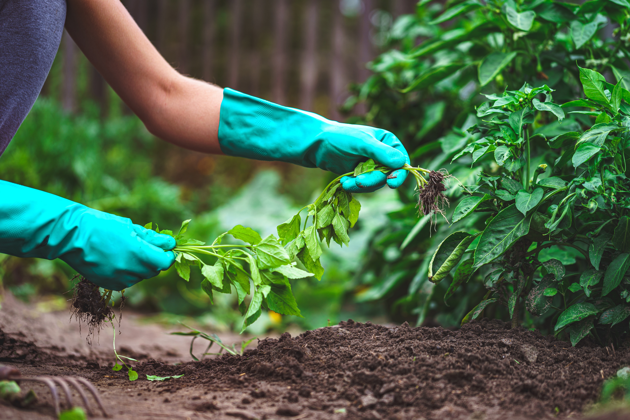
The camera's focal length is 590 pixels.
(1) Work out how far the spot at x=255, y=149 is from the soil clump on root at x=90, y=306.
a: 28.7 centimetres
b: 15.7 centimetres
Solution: a
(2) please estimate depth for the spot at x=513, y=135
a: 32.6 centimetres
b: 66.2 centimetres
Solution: b
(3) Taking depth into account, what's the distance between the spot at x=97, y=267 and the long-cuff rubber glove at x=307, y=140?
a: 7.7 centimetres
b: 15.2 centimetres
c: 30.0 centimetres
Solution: c
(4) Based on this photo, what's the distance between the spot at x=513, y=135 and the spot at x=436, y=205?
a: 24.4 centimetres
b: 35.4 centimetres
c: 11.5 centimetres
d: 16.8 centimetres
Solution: c
